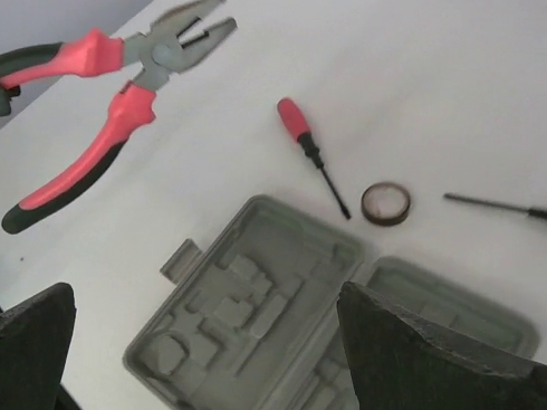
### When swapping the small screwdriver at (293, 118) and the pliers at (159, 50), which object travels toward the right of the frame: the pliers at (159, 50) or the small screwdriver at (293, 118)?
the pliers

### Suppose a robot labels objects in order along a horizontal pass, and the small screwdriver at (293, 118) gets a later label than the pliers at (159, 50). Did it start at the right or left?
left

